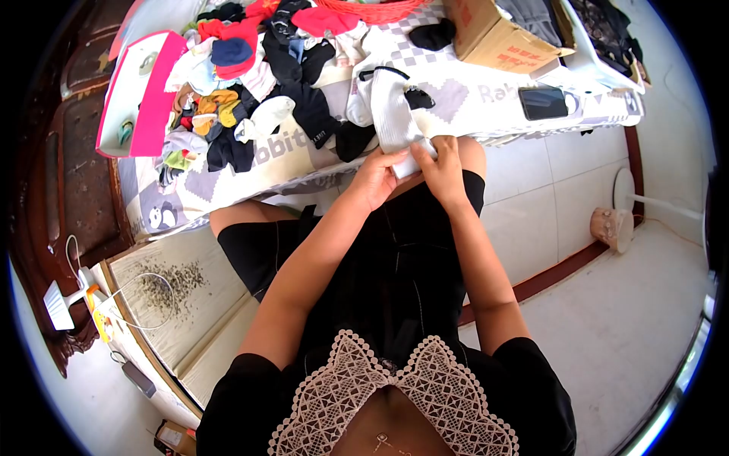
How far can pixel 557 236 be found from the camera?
0.928m

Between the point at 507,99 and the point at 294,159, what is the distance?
496mm

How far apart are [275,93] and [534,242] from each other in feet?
3.930

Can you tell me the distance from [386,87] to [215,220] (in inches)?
19.77

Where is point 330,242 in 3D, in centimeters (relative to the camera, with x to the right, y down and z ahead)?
(-5.4, 2.7, 35.4)

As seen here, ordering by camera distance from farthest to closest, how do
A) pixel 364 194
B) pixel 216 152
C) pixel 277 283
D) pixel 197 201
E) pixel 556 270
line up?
1. pixel 556 270
2. pixel 197 201
3. pixel 216 152
4. pixel 364 194
5. pixel 277 283

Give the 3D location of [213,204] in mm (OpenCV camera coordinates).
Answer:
(-370, -50, 484)

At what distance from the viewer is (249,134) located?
0.378 meters

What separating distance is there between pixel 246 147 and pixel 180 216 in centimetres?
29.2

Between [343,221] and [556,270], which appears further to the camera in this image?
[556,270]

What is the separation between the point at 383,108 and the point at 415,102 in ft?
0.202

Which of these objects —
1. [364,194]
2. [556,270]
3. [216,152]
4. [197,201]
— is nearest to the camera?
[364,194]

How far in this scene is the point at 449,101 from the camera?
410 mm

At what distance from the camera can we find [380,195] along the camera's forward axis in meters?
0.383

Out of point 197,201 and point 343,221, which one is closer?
point 343,221

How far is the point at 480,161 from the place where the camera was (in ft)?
1.541

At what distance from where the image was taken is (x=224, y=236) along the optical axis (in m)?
0.500

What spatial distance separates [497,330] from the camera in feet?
0.913

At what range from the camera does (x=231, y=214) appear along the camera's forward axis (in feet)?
1.656

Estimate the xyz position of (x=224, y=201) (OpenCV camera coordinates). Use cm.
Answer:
(-34.0, -5.7, 48.9)

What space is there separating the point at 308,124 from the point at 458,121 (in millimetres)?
307

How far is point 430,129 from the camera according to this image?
16.98 inches

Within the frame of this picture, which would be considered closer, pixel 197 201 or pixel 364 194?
pixel 364 194
